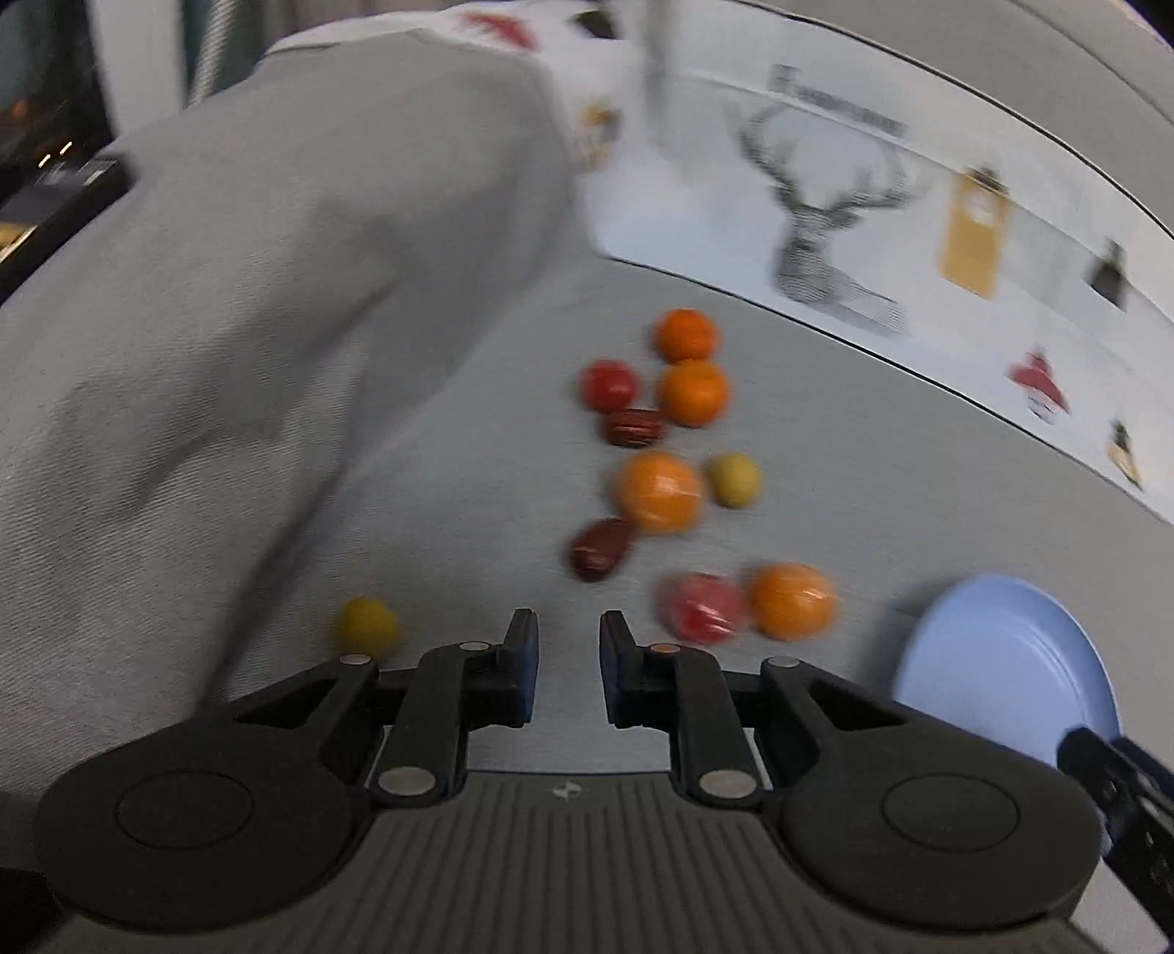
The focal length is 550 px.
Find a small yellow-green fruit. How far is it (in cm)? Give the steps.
Location: (735, 478)
Endpoints: (735, 453), (735, 508)
Size in pixels = 508 - 453 = 55 px
True size: about 2.8 cm
Depth = focal length * true size / size in pixels = 550 * 2.8 / 55 = 28.0 cm
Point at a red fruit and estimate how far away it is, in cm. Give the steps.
Location: (609, 385)
Endpoints: (580, 386), (639, 386)
Size in pixels = 639 - 580 = 59 px
True size: about 3.2 cm
Depth = focal length * true size / size in pixels = 550 * 3.2 / 59 = 29.8 cm
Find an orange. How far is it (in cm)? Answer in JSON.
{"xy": [695, 389], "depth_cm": 28.4}
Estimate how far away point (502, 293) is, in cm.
32.0
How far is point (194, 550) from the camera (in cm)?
15.9
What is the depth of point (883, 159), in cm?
36.0
